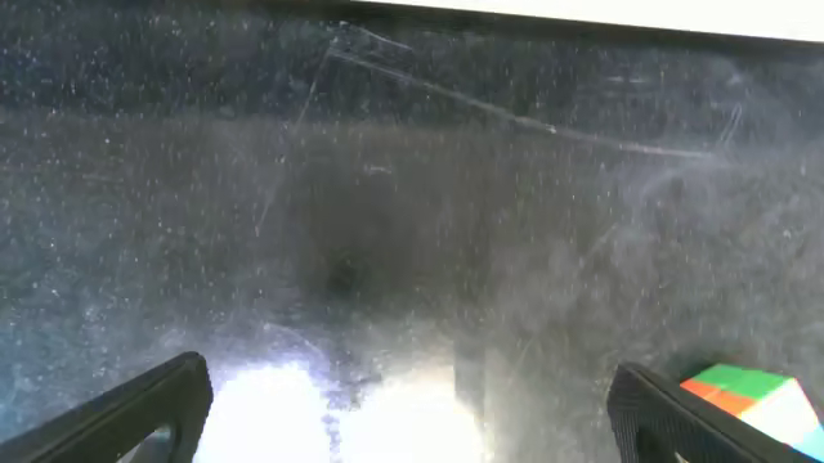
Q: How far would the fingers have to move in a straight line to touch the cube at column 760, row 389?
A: 235 millimeters.
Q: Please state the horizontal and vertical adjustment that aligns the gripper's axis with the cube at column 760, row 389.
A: 188 millimeters right, 107 millimeters down.
